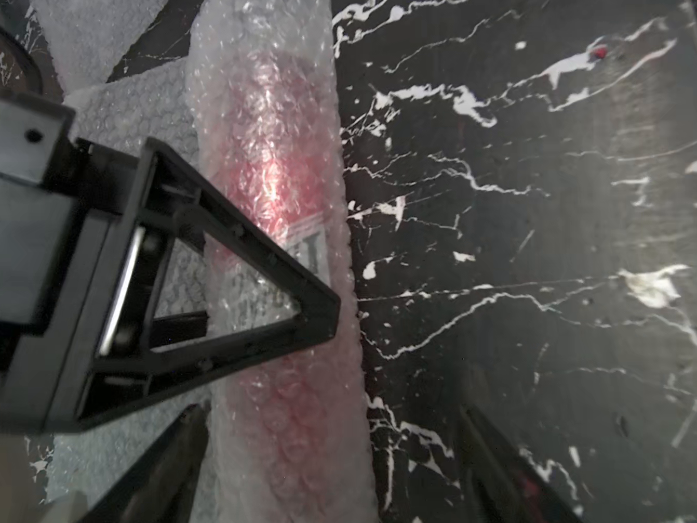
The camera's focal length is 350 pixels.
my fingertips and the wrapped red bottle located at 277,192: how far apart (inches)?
3.0 in

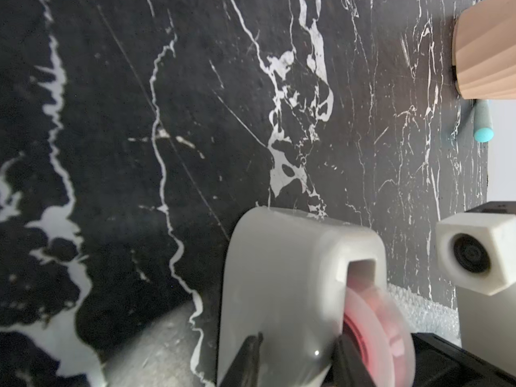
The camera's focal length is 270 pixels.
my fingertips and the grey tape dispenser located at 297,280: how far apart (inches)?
1.0 in

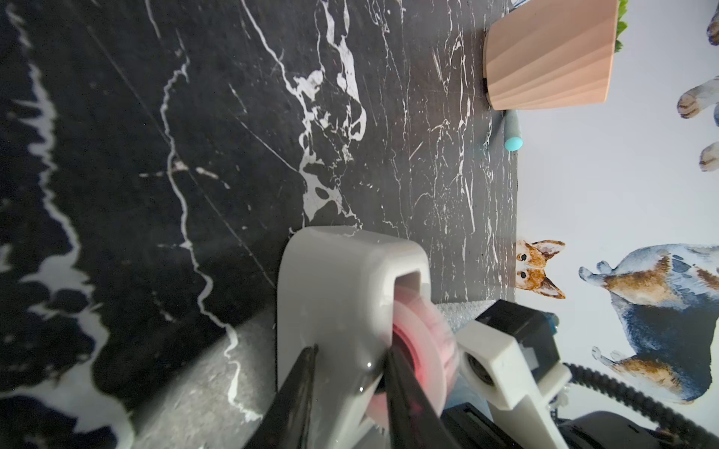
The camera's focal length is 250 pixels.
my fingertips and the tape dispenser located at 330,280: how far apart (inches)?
1.2 in

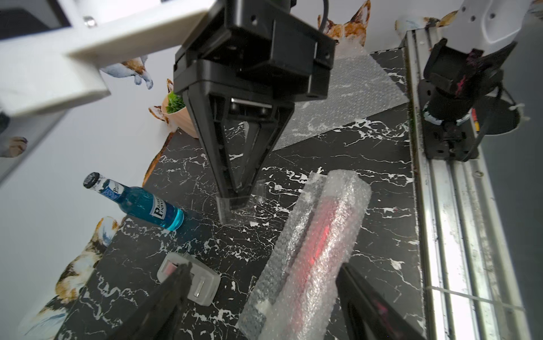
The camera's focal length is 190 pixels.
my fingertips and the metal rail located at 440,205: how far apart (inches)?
14.3 in

